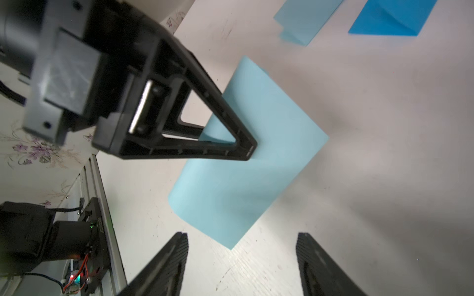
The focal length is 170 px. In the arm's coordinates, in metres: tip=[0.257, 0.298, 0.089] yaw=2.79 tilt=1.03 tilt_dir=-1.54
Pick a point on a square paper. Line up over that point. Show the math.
Square paper: pixel (244, 166)
Where the gripper would land: (286, 239)
Offset right in the picture ≈ -0.003 m
Offset up in the picture ≈ 0.046 m
Picture right, in the arm's axes = (cos(yaw), sin(yaw)) = (cos(2.79), sin(2.79)) = (-0.939, 0.344)
Picture up, in the arm's axes = (-sin(yaw), cos(yaw)) = (-0.344, -0.939)
Move = offset right × picture right + offset up × picture up = -0.003 × (-0.939, 0.344) + 0.046 × (-0.344, -0.939) = (-0.013, -0.044) m
New position = tip + move = (0.257, 0.298) + (-0.013, -0.044) = (0.244, 0.254) m
Length of the move = √((-0.013)² + (-0.044)²) = 0.046 m
Lined up to begin with (within 0.02 m)? 0.046 ≥ 0.02, so no
